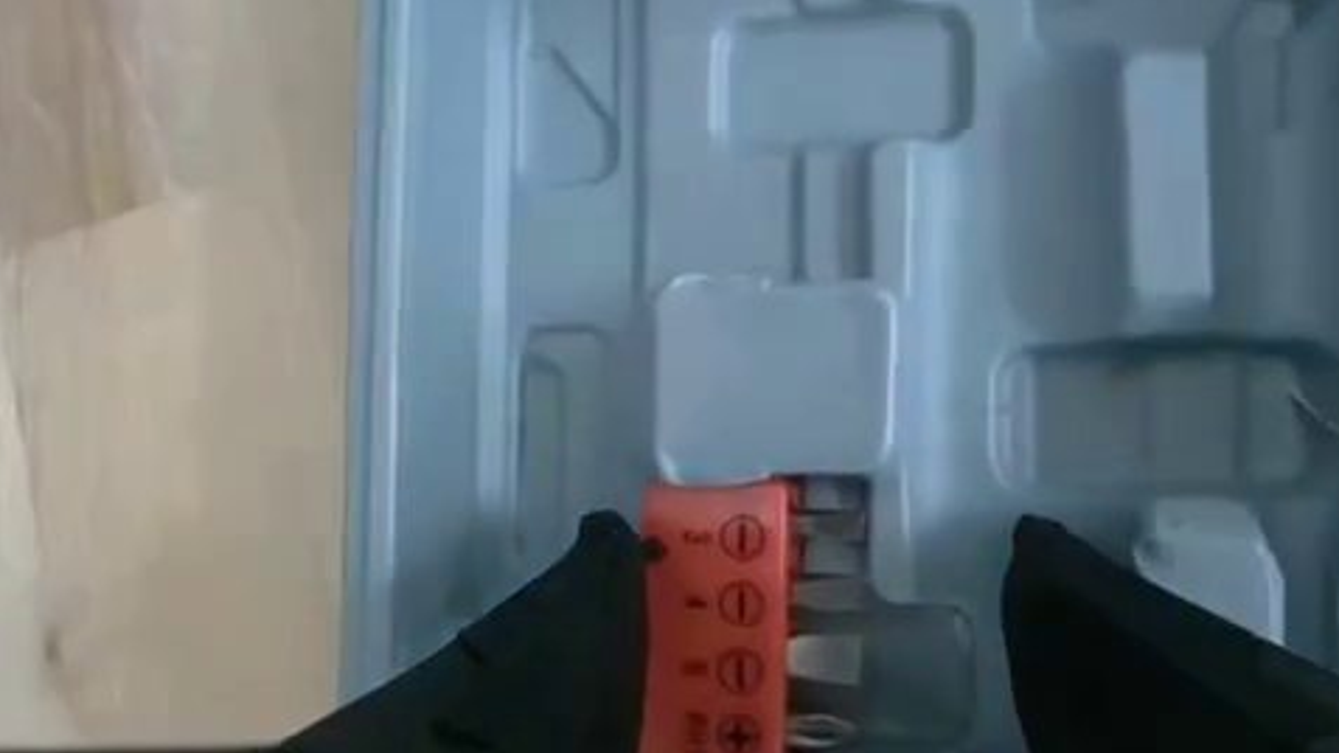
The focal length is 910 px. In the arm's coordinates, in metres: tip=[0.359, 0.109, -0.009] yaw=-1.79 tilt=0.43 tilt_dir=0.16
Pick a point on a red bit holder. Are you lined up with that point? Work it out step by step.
Red bit holder: pixel (717, 720)
Spot straight below the gripper: (839, 568)
Error right in the picture ≈ -0.012 m
Error up in the picture ≈ -0.014 m
Picture right, in the arm's axes = (cos(yaw), sin(yaw)) = (cos(-1.79), sin(-1.79)) = (-0.217, -0.976)
Picture up, in the arm's axes = (-sin(yaw), cos(yaw)) = (0.976, -0.217)
Move = error right * picture right + error up * picture up = -0.012 * (-0.217, -0.976) + (-0.014) * (0.976, -0.217) = (-0.011, 0.015) m
Target = tip + move = (0.359, 0.109) + (-0.011, 0.015) = (0.348, 0.124) m
Distance to move = sqrt((-0.011)^2 + 0.015^2) = 0.019 m
Lined up (within 0.02 m)? 0.019 < 0.02, so yes
